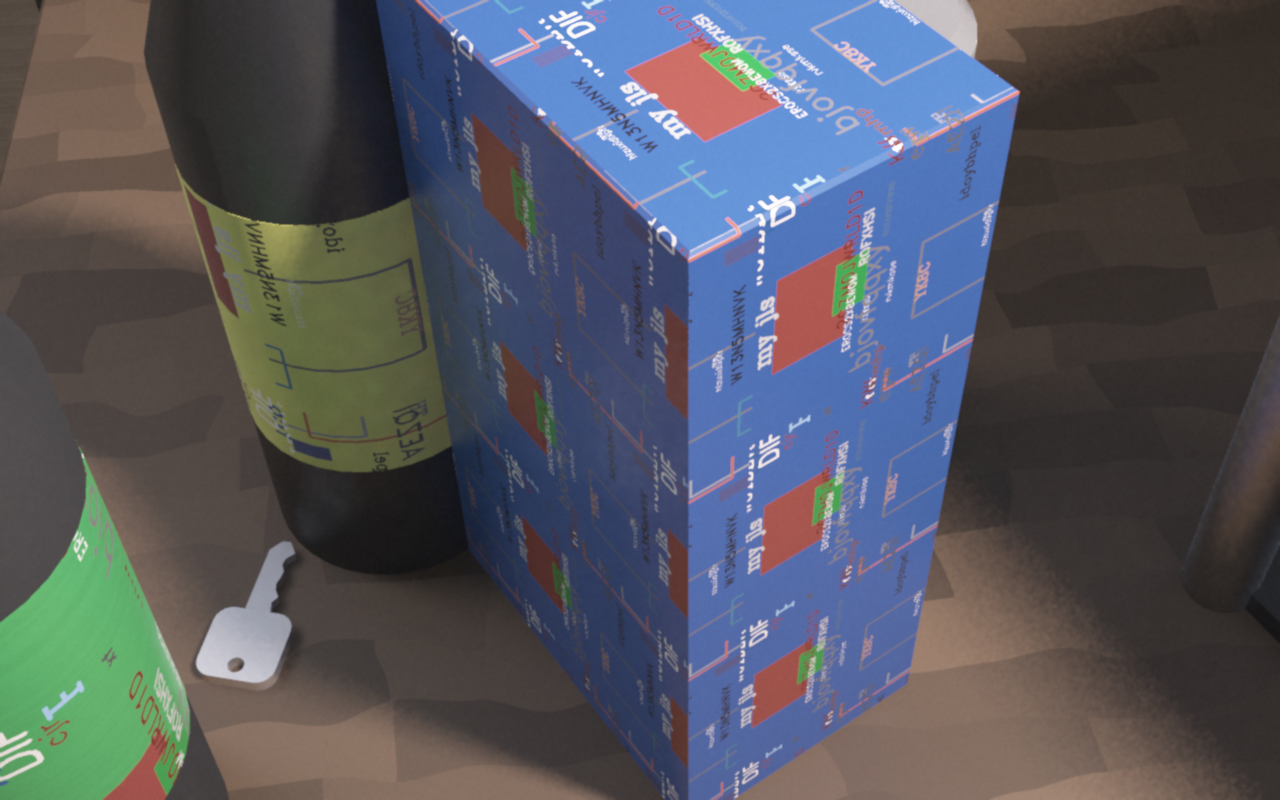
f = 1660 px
[request] I want to know how far the point at (351,283) is from the camera.
a. 1938 millimetres
b. 328 millimetres
c. 1072 millimetres
d. 593 millimetres
[reply] b
[request] Report the depth difference of the point at (1230,496) with respect to the point at (848,289).
a. 58 millimetres
b. 18 millimetres
c. 106 millimetres
d. 32 millimetres
[reply] c
[request] Hey, which is nearer the camera, the key at (251,632) or the point at (612,461)?
a. the key at (251,632)
b. the point at (612,461)
[reply] b
[request] Which is farther away in this picture, the point at (691,634) or the point at (258,751)?
a. the point at (258,751)
b. the point at (691,634)
[reply] a
